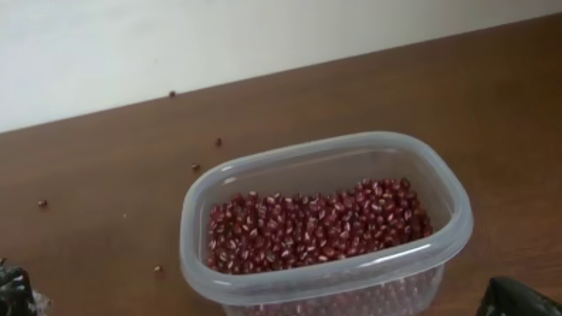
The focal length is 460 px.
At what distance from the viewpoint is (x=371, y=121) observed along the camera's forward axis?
0.48 m

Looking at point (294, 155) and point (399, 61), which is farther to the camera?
point (399, 61)

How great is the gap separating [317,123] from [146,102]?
0.26m

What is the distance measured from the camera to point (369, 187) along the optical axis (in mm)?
320

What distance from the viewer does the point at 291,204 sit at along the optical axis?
1.039 feet

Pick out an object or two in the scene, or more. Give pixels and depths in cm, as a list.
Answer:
- tub (329, 301): 24.9 cm

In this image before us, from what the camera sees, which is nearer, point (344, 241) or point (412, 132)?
point (344, 241)

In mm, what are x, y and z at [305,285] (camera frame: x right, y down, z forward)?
(12, 61, 227)

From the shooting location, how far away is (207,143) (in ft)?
1.63

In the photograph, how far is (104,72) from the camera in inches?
23.35

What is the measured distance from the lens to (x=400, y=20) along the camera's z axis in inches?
24.09

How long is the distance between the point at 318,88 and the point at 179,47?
0.19 meters

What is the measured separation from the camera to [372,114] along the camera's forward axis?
0.49 m

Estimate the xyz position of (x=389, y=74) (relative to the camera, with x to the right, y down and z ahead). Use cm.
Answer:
(13.3, -10.3, 56.4)

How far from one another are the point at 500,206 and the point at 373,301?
0.15 meters

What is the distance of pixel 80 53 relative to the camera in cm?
57.4

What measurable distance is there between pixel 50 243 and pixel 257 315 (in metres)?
0.24

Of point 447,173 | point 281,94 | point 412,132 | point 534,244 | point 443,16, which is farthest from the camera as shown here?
point 443,16
